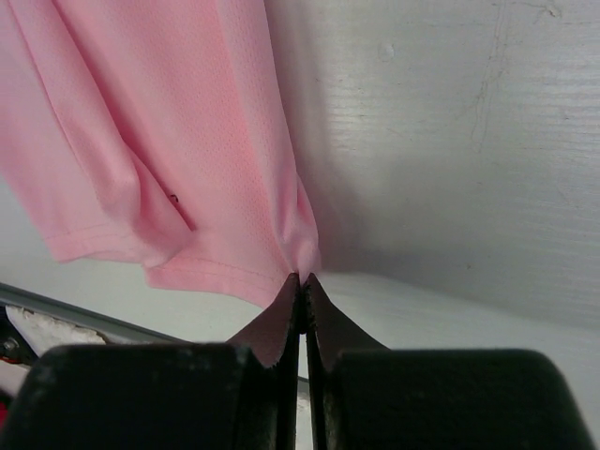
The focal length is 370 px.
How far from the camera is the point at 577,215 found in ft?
0.37

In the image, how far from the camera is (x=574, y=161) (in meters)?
0.10

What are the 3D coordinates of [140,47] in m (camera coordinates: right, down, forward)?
(-0.063, -0.069, 0.137)

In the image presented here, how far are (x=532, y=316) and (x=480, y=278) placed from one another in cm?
2.3

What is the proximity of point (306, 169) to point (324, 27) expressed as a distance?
49mm

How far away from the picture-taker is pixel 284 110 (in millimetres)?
133

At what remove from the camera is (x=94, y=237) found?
0.21m

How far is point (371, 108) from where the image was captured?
0.12m

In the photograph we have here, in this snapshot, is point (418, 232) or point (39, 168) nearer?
point (418, 232)

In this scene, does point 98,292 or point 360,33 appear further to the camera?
point 98,292

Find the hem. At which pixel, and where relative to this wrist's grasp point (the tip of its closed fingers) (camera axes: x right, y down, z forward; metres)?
[214,270], offset (-0.045, 0.002, 0.035)

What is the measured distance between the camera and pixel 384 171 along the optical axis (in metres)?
0.13

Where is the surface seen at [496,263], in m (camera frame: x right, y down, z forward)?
(0.067, 0.012, 0.130)

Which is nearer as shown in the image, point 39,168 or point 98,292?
point 39,168

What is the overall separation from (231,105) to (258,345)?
0.09 meters

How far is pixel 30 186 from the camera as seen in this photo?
20.7cm

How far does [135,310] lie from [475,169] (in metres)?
0.23

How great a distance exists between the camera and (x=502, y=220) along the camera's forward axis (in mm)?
122
